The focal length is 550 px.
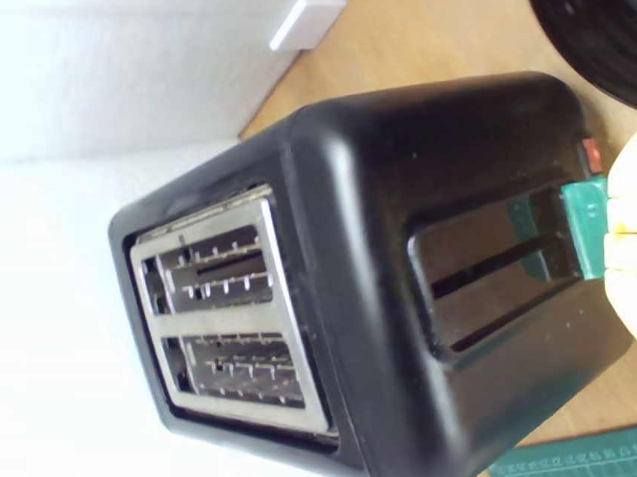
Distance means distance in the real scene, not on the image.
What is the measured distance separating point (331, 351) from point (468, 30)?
1.196 feet

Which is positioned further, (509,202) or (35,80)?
(35,80)

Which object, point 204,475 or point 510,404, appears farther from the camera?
point 204,475

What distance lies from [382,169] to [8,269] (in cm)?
45.7

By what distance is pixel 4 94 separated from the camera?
533 mm

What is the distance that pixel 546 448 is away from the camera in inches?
22.07

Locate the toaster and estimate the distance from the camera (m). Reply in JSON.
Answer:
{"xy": [360, 283], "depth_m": 0.305}

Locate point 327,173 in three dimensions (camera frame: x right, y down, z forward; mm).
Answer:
(5, -36, 306)

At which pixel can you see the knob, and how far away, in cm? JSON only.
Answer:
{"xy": [584, 226], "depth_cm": 37.5}

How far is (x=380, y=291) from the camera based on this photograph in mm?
303

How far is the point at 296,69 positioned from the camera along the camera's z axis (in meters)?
0.73

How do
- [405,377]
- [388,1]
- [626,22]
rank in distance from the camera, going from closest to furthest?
[405,377], [626,22], [388,1]

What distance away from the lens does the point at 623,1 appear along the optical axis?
0.43 meters

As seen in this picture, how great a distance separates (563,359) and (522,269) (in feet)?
0.24

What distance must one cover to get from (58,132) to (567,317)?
0.54m

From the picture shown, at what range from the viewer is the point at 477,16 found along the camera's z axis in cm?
53.4

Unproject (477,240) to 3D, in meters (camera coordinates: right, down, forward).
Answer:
(0.096, 0.001, 0.343)

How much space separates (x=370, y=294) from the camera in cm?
30.4

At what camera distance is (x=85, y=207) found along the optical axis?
0.65 metres
